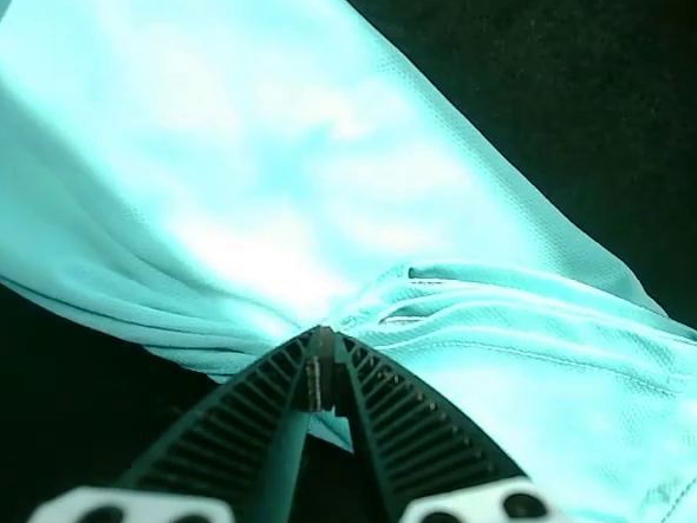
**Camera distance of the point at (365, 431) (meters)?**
0.095m from the camera.

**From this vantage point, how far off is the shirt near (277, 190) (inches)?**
It's roughly 7.0in from the lens.

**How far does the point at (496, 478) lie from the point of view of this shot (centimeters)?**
8.4cm from the camera.

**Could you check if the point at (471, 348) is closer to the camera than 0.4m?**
yes

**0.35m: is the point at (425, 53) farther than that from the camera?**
no

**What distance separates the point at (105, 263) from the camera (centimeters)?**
The camera is 17.7cm from the point at (105, 263).

